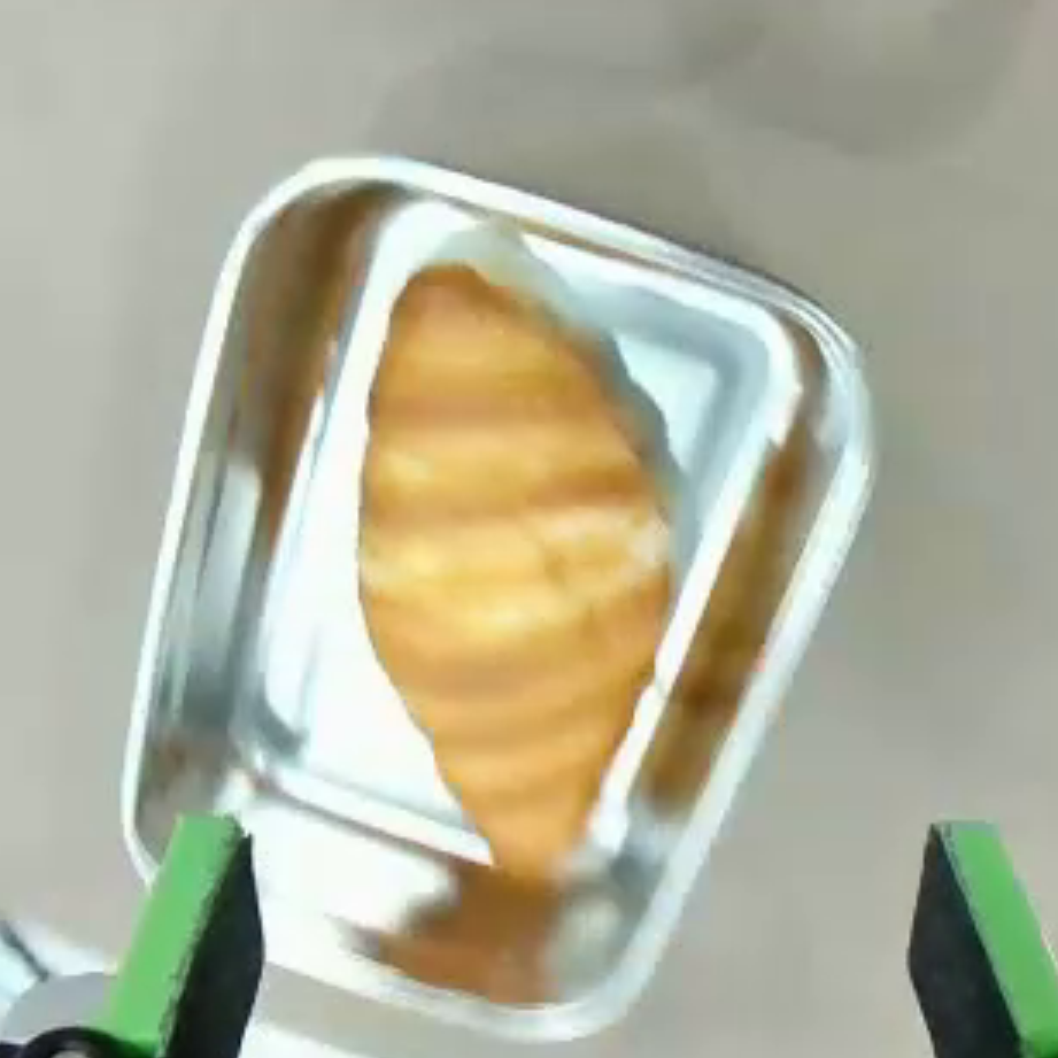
Looking at the croissant, how wide is it in metres? Round it. -> 0.07 metres
i need the depth for the croissant
Give it in metres. Round it. -> 0.26 metres
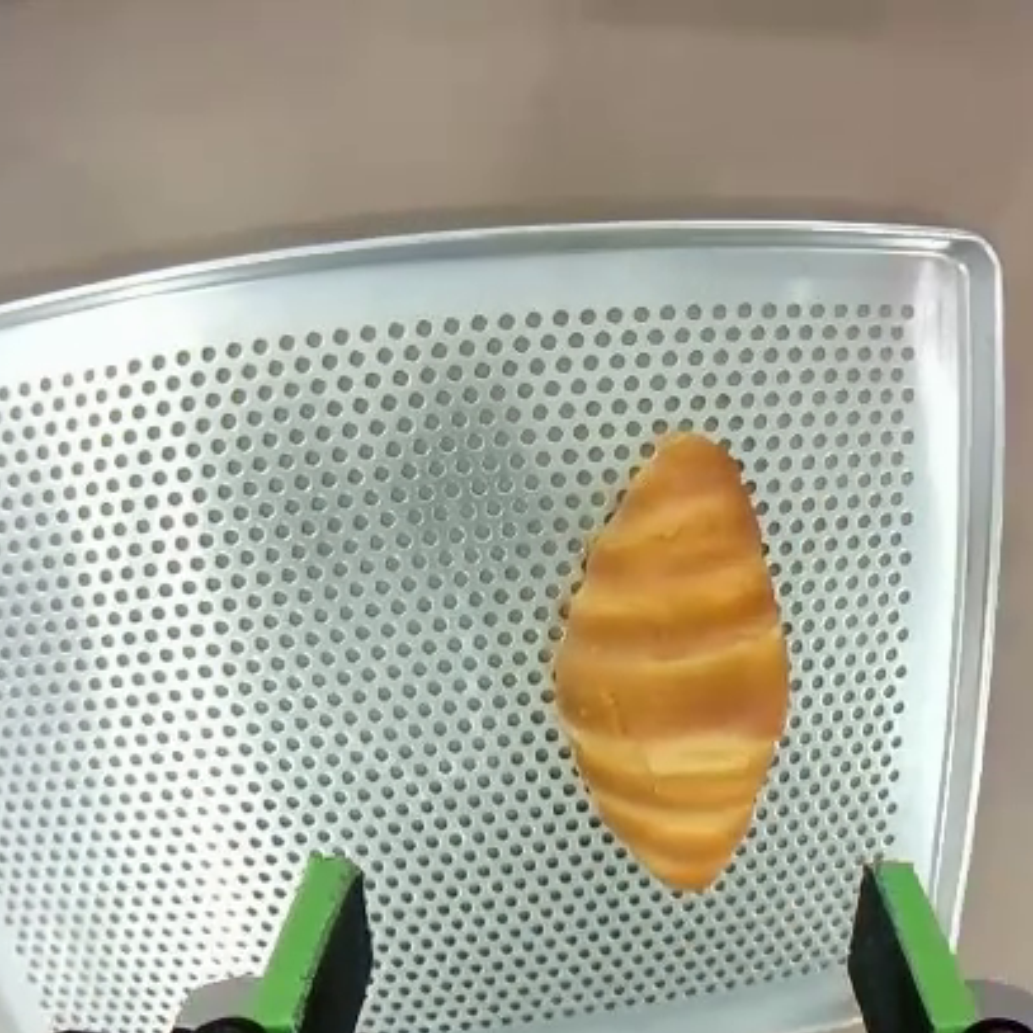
i need the depth for the tray
Give it in metres. Round it. -> 0.27 metres
